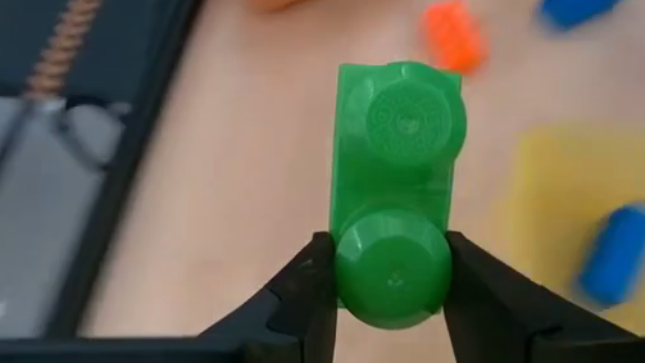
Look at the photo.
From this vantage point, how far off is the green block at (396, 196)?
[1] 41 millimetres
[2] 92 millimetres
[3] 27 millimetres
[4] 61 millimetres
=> 2
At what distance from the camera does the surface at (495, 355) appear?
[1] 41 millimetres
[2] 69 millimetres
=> 2
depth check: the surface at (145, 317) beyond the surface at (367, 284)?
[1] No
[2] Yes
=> 2
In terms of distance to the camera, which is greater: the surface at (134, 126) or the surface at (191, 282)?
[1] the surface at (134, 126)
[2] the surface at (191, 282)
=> 1
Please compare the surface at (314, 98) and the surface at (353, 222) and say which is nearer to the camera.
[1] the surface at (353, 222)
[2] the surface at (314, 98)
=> 1
